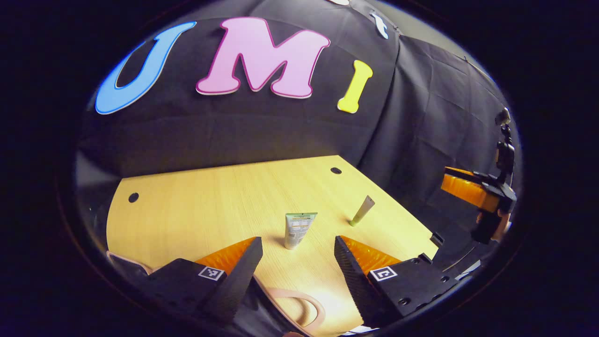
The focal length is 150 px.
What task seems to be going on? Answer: A gripper seems to be reaching toward small upright items, perhaps to pick one up.
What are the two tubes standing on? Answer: The two tubes are standing on a light wooden table.
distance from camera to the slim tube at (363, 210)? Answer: 36.9 centimetres
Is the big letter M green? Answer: No, the M is pink.
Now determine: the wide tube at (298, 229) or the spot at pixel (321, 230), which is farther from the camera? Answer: The spot at pixel (321, 230)
